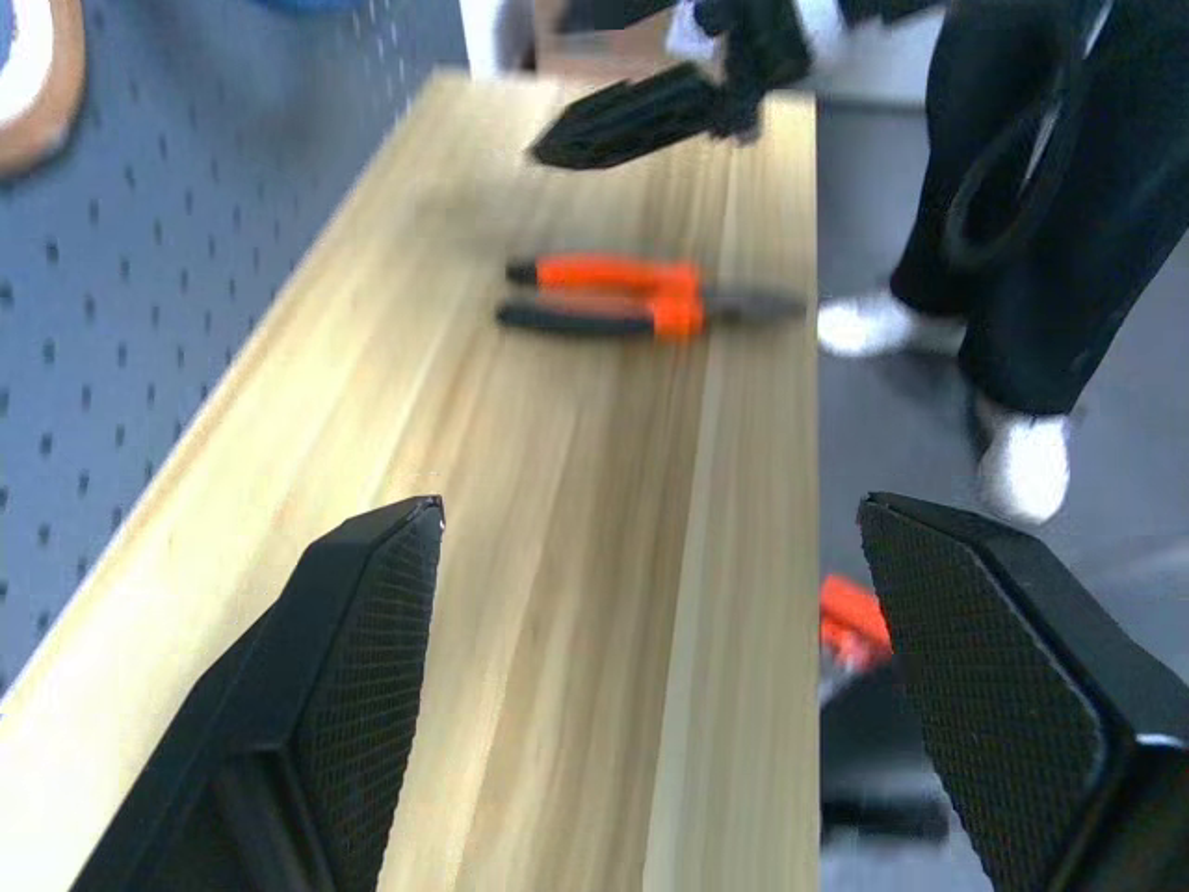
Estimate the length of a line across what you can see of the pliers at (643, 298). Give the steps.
True size ≈ 13.9 cm
Edge pixels: (537, 292), (804, 308)
Size in the image = sqrt((804 - 537)^2 + (308 - 292)^2) = 267 px
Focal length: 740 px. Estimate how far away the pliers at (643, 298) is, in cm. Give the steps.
Depth = focal length * true size / size in the image = 740 * 13.9 / 267 = 38.5 cm
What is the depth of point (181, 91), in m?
0.291
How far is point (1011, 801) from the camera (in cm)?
6.9
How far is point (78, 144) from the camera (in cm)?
25.0
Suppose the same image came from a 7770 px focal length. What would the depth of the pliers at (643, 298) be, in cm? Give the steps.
Depth = focal length * true size / size in the image = 7770 * 13.9 / 267 = 404.5 cm
